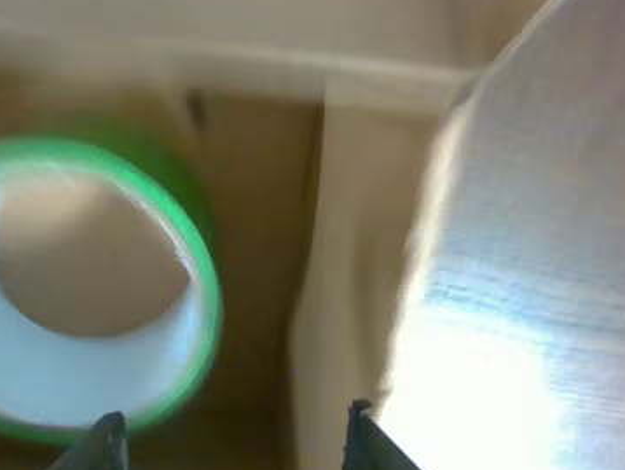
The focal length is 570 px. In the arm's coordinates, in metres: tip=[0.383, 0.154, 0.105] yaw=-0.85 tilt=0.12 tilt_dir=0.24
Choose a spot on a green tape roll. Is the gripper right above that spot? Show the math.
Green tape roll: at (27, 378)
Where the gripper would land: (221, 231)
Offset right in the image ≈ -0.063 m
Offset up in the image ≈ -0.039 m
Image right, in the arm's axes = (cos(yaw), sin(yaw)) = (cos(-0.85), sin(-0.85)) = (0.660, -0.751)
Image up, in the arm's axes = (-sin(yaw), cos(yaw)) = (0.751, 0.660)
Move = offset right × image right + offset up × image up = -0.063 × (0.660, -0.751) + (-0.039) × (0.751, 0.660) = (-0.071, 0.022) m
Target = tip + move = (0.383, 0.154) + (-0.071, 0.022) = (0.312, 0.176) m
Distance to move = √((-0.071)² + 0.022²) = 0.074 m
Lined up (within 0.02 m)? 0.074 ≥ 0.02, so no
